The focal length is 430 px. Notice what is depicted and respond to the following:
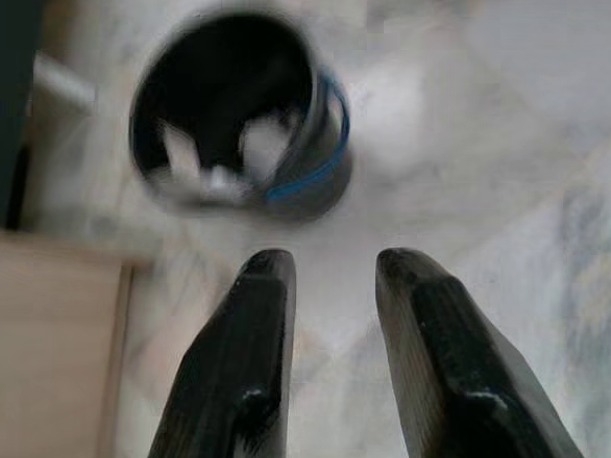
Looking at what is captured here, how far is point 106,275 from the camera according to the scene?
32.20 inches

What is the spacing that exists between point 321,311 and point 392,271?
69.3cm

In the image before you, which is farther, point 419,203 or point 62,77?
point 62,77

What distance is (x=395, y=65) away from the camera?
0.805m

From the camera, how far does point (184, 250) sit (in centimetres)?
89.8

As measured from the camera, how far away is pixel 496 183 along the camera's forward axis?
691mm

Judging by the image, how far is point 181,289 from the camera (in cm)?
88.3

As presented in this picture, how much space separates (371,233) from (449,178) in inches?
6.42

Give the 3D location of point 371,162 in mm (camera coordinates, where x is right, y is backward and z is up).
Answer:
(121, -781, 123)

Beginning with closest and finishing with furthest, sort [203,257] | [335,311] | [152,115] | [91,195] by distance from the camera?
1. [152,115]
2. [335,311]
3. [203,257]
4. [91,195]

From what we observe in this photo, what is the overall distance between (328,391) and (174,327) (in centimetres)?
35.2

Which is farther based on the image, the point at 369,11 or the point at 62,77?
the point at 62,77

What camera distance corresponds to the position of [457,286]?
0.072 meters

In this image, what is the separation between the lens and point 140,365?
89.3cm

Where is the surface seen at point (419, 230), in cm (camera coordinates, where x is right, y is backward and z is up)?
(19.5, -72.4, -0.2)

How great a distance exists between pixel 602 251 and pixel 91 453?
3.096 ft

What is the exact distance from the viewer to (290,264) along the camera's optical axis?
90 millimetres
